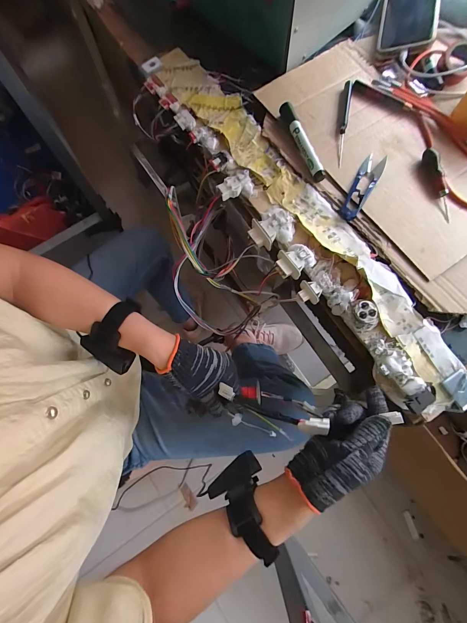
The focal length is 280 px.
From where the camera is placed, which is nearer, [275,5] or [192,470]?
[275,5]

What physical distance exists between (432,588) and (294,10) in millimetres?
1522

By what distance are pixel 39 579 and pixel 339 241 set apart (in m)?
0.428

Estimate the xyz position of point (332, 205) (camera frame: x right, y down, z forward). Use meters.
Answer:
(0.137, -0.146, 0.387)

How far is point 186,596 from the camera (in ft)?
0.929

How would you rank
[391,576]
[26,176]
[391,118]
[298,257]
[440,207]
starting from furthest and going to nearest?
1. [26,176]
2. [391,576]
3. [391,118]
4. [440,207]
5. [298,257]

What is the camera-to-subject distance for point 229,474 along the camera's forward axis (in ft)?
1.187

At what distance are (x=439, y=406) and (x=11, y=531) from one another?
41.2 cm

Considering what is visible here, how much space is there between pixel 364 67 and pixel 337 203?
11.33 inches

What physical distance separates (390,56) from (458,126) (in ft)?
0.555

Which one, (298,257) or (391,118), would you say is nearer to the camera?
(298,257)

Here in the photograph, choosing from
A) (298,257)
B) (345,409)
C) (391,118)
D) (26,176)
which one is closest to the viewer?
(345,409)

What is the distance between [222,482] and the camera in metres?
0.361

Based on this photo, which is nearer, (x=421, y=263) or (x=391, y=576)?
(x=421, y=263)

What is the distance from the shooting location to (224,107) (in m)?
0.444

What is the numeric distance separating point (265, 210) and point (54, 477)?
0.368 meters

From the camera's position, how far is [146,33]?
26.45 inches

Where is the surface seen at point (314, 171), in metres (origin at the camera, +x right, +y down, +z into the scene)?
(0.113, -0.195, 0.391)

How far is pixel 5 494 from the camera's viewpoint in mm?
188

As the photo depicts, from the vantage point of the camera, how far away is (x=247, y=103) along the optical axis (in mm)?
450

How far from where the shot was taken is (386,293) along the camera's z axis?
35.6 cm

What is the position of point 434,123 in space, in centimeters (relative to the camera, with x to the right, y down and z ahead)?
(30.5, -28.4, 42.6)

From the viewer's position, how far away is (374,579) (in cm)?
92.7
